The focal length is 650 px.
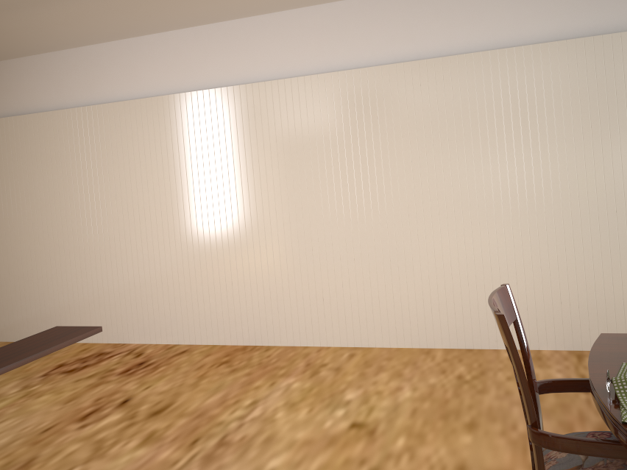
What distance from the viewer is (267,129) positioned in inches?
185

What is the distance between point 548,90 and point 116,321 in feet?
12.1

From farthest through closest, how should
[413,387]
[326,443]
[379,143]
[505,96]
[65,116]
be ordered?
[65,116] → [379,143] → [505,96] → [413,387] → [326,443]

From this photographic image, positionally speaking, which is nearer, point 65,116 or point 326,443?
point 326,443

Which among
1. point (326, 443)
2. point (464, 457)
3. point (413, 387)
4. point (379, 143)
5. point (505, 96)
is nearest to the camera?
point (464, 457)

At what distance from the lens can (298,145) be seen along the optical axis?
465 cm

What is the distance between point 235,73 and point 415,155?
4.93 ft

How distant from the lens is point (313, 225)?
185 inches

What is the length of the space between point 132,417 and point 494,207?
2.55 metres

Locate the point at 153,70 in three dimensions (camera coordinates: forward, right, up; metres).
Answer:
(5.02, -1.27, 1.30)

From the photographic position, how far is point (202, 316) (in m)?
5.07

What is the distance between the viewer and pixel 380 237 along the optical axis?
14.9 feet

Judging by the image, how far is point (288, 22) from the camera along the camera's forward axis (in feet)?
15.2

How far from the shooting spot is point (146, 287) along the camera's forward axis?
519 centimetres

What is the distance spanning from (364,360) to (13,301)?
3201 millimetres

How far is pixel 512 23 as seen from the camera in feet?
13.6

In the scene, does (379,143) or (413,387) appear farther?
(379,143)

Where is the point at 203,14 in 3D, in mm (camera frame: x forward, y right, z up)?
(4505, -785, 1573)

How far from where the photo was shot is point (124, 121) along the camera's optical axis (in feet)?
16.6

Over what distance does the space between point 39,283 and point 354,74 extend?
127 inches

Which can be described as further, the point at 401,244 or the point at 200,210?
the point at 200,210

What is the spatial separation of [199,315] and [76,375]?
0.99m

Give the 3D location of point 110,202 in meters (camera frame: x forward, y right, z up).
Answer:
(5.20, -1.64, 0.26)
